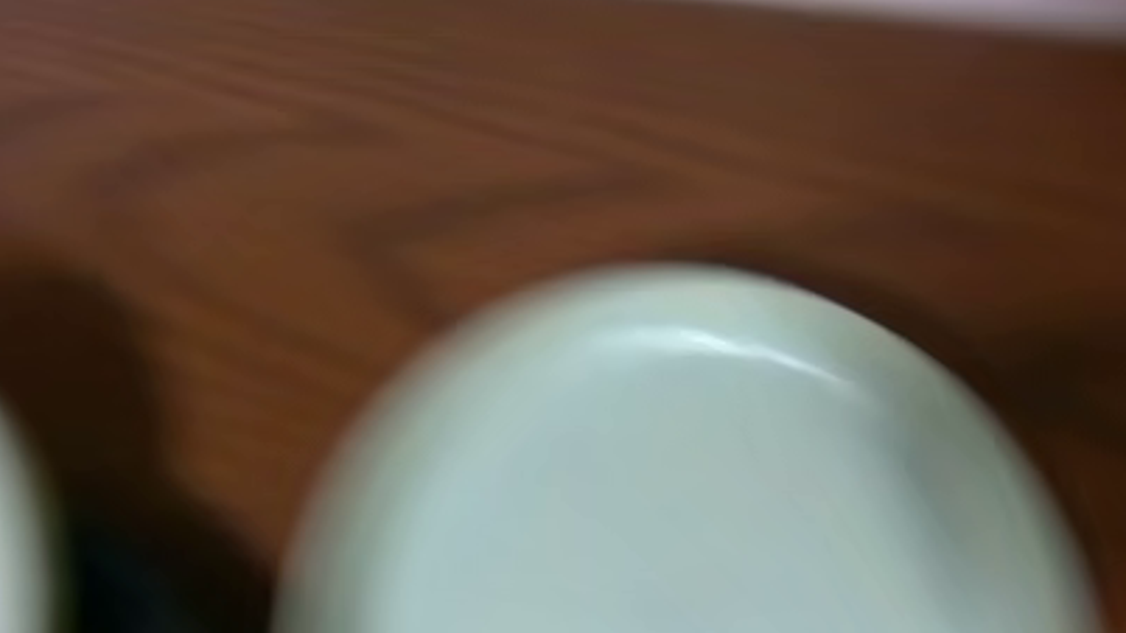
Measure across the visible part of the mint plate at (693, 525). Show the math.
Physical size ≈ 21.4 cm
Opposite edges: (278, 603), (1096, 603)
Size in the image = 1096 - 278 = 818 px
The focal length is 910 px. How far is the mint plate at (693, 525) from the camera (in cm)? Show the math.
Depth = focal length × physical size / size in the image = 910 × 21.4 / 818 = 23.8 cm
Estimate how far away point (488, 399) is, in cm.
25.8
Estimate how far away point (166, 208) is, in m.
0.30
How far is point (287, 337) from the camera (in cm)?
28.1
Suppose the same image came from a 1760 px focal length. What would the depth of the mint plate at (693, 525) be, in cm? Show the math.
Depth = focal length × physical size / size in the image = 1760 × 21.4 / 818 = 46.0 cm
